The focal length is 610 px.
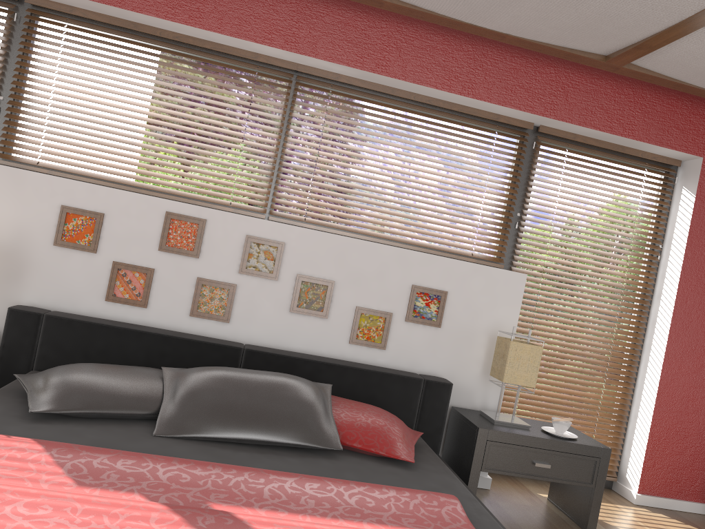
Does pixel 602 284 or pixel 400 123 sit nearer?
pixel 400 123

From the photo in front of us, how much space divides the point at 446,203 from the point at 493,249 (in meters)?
0.39

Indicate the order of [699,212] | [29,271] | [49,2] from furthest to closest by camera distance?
[699,212]
[49,2]
[29,271]

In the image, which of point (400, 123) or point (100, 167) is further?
point (400, 123)

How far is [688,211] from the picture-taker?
3.68 metres

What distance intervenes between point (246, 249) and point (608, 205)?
2269 mm

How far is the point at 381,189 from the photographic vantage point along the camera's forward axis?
3570 millimetres

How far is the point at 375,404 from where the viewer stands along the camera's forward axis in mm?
3057

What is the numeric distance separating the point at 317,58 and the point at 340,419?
1.88 meters

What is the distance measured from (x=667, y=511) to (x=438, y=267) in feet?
6.67

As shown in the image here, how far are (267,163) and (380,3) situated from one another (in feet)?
3.42

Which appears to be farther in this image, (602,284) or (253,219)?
(602,284)

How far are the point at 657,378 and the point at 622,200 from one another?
109cm

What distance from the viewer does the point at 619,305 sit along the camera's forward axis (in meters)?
3.84

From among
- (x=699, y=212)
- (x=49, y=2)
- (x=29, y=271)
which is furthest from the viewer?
(x=699, y=212)

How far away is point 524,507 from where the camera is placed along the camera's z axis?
318 centimetres

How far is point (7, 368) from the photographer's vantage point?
2770 mm

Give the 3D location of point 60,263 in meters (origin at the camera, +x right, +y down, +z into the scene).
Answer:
(-1.42, -0.01, 2.97)

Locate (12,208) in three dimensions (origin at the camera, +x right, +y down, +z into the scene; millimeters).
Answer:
(-1633, -269, 2928)

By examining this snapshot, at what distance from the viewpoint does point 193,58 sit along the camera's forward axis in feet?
10.9

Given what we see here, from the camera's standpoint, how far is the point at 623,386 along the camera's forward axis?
378 centimetres

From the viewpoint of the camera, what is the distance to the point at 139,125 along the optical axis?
3277 mm

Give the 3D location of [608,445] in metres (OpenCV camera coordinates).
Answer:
(1.59, 1.12, 3.78)
